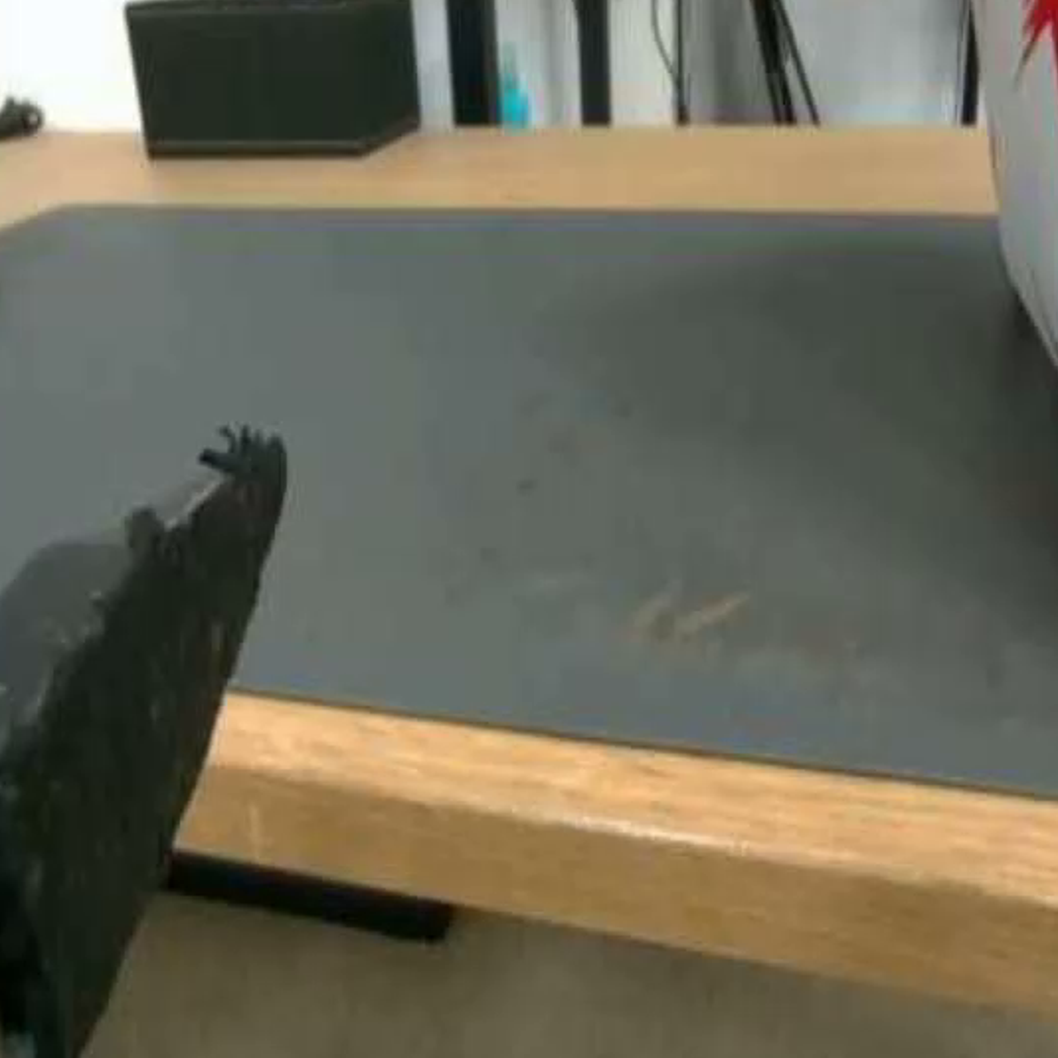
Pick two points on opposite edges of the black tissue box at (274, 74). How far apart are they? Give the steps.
Actual span ≈ 22.5 cm
Opposite edges: (137, 83), (413, 65)
Apparent span = √((413 - 137)² + (83 - 65)²) = 277 px
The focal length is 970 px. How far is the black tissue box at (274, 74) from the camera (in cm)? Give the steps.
Depth = focal length × actual span / apparent span = 970 × 22.5 / 277 = 78.8 cm
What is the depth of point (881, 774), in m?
0.22
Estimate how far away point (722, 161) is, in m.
0.69
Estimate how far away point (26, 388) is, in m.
0.41
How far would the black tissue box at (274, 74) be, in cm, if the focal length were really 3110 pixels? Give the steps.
Depth = focal length × actual span / apparent span = 3110 × 22.5 / 277 = 252.6 cm
